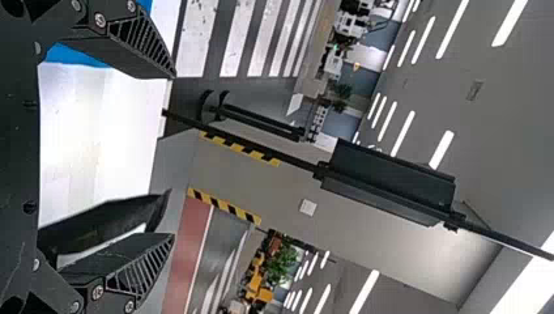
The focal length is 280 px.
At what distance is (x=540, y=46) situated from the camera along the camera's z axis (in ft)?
8.735

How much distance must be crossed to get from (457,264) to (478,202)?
77.1 cm

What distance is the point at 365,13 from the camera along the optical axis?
7699 millimetres

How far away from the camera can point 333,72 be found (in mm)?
8554

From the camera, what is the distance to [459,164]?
335.4 centimetres

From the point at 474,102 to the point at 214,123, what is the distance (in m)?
3.190

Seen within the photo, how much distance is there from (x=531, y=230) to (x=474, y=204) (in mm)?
770

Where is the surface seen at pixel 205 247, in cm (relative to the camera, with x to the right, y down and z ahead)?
(-100.3, 129.3, 394.1)

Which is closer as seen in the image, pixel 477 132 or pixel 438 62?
pixel 477 132

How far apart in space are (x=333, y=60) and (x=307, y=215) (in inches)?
273.78

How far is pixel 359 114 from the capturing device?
10.556 meters

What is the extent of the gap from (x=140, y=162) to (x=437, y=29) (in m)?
7.583

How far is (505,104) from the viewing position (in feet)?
9.430

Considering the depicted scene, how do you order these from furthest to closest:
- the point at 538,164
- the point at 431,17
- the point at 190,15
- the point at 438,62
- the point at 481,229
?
the point at 431,17 → the point at 438,62 → the point at 538,164 → the point at 190,15 → the point at 481,229

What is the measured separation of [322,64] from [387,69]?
3022 millimetres

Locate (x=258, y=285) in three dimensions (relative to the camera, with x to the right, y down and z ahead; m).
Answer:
(-0.591, 3.945, 8.518)

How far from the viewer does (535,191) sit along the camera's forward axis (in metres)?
2.115

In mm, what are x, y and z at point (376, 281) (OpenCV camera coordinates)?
(1553, 1979, 4396)

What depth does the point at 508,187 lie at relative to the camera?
7.852ft

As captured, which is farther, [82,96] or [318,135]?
[318,135]

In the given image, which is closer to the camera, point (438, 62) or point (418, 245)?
point (418, 245)

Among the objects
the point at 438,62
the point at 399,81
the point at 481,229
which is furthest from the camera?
the point at 399,81

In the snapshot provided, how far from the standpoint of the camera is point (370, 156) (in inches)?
65.52
